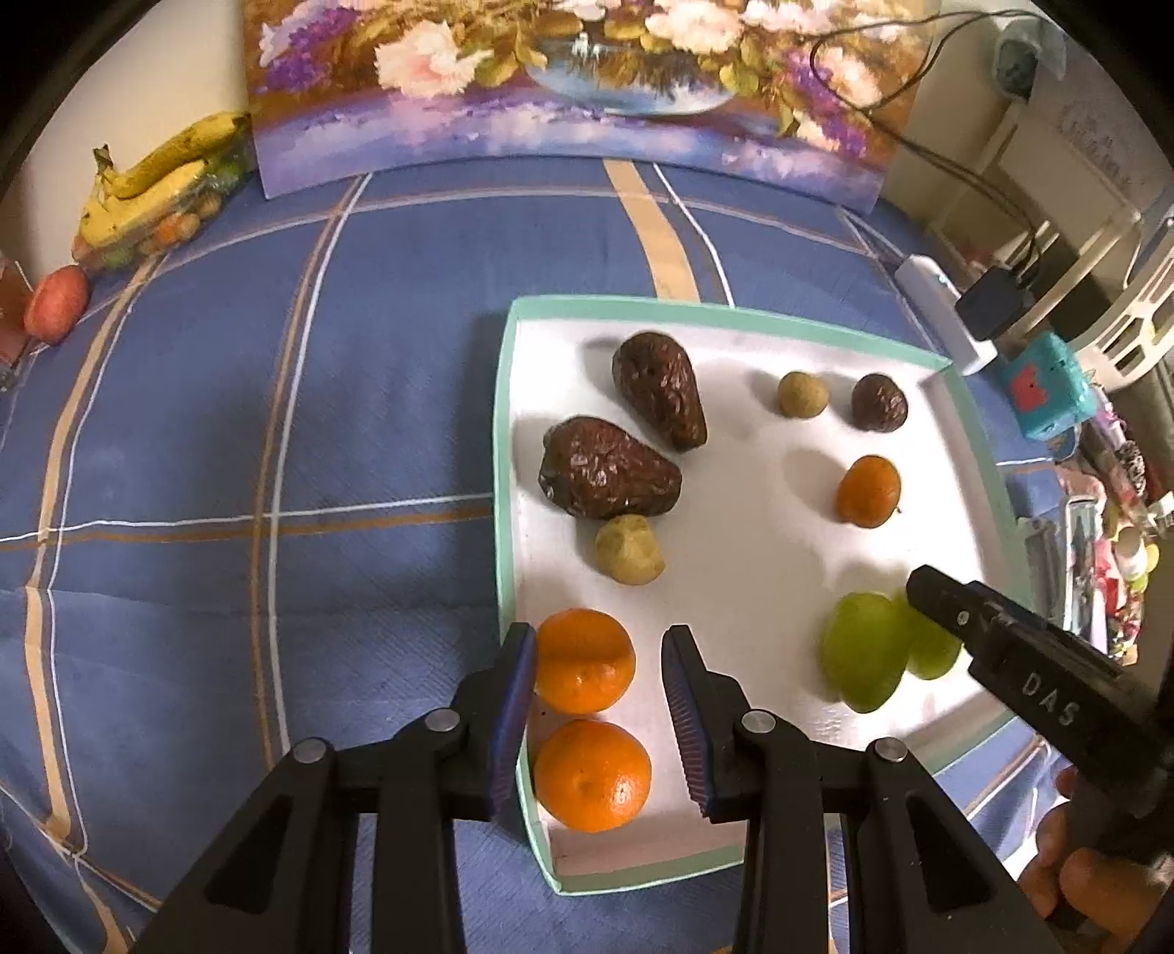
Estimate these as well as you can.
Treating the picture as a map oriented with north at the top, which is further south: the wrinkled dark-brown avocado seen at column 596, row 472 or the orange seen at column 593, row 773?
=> The orange
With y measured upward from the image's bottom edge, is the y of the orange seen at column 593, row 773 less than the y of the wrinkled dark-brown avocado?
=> Yes
